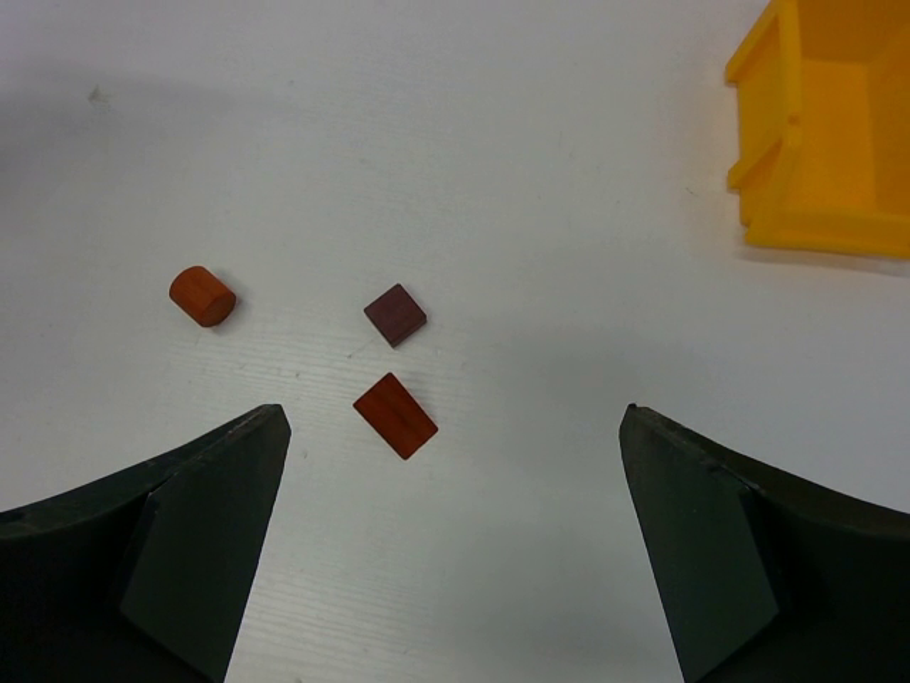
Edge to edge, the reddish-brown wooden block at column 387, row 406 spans 29 millimeters.
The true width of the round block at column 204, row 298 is 37 millimeters.
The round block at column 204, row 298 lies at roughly 344 millimeters from the camera.
